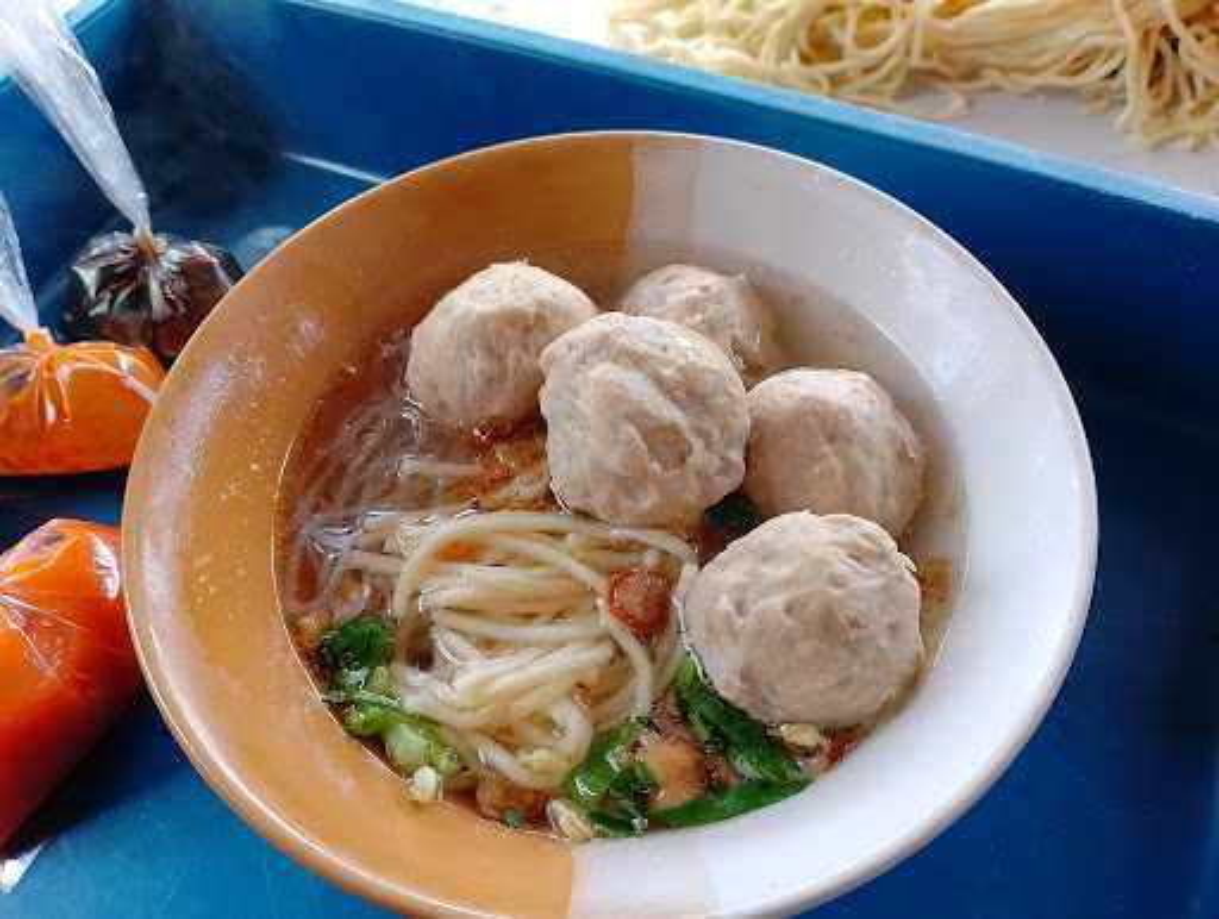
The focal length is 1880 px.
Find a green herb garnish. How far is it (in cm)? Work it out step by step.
Position in the image: (727, 803)
Edge pixels: (653, 820), (805, 784)
Size in the image = sqrt((805 - 653)^2 + (820 - 784)^2) = 156 px
Physical size ≈ 2.9 cm
Depth = focal length * physical size / size in the image = 1880 * 2.9 / 156 = 34.9 cm
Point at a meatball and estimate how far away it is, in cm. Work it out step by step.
Position in the image: (808, 620)
Edge pixels: (686, 624), (917, 615)
Size in the image = sqrt((917 - 686)^2 + (624 - 615)^2) = 231 px
Physical size ≈ 4.3 cm
Depth = focal length * physical size / size in the image = 1880 * 4.3 / 231 = 35.0 cm
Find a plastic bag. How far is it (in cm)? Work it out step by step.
Position in the image: (146, 289)
Edge pixels: (70, 298), (239, 277)
Size in the image = sqrt((239 - 70)^2 + (298 - 277)^2) = 170 px
Physical size ≈ 4.3 cm
Depth = focal length * physical size / size in the image = 1880 * 4.3 / 170 = 47.6 cm
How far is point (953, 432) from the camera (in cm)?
38.2
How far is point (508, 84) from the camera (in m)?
0.50
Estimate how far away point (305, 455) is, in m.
0.41
